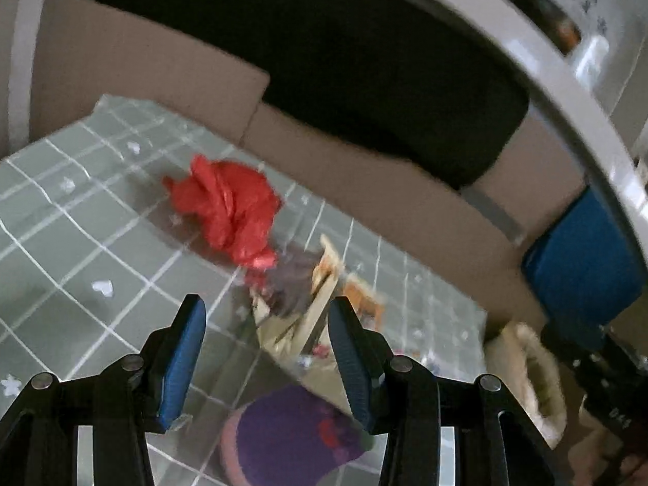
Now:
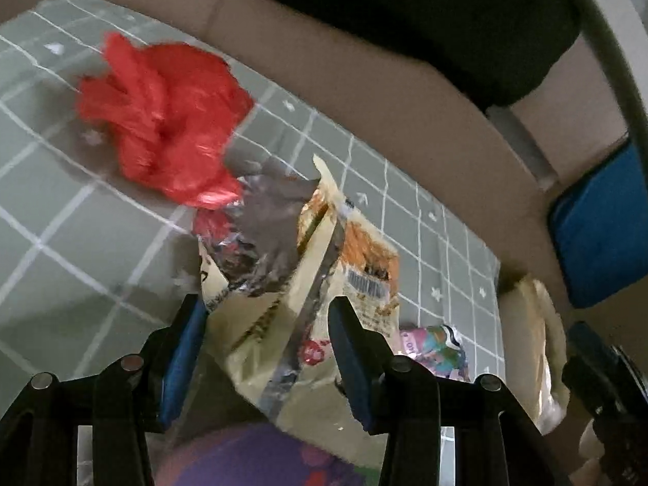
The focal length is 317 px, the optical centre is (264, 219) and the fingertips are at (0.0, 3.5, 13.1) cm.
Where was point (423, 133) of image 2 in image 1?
[407, 213]
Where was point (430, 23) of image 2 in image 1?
[406, 129]
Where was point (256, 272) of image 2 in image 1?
[285, 306]
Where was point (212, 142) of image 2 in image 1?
[261, 229]
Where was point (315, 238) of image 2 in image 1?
[322, 290]
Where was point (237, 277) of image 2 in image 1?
[274, 308]
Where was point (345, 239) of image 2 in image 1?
[343, 293]
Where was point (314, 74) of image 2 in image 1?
[323, 174]
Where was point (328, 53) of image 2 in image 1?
[332, 156]
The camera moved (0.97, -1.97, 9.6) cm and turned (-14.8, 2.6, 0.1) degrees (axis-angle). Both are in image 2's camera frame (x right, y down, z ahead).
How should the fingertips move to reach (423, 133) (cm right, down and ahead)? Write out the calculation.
In image 1: (407, 213)
Lens distortion: too large to triangulate
Estimated depth: about 28.8 cm
Right of the camera: about 16.3 cm
Down from the camera: about -8.8 cm
Offset = (right, down, depth) - fingertips = (16.3, -8.8, 28.8) - (0.0, 3.5, 13.1) = (16.3, -12.3, 15.7) cm
Between the fingers? no
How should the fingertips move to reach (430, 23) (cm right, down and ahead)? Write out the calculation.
In image 1: (406, 129)
Lens distortion: too large to triangulate
Estimated depth: about 19.8 cm
Right of the camera: about 13.7 cm
Down from the camera: about -16.2 cm
Offset = (right, down, depth) - fingertips = (13.7, -16.2, 19.8) - (0.0, 3.5, 13.1) = (13.7, -19.7, 6.7) cm
Between the fingers? no
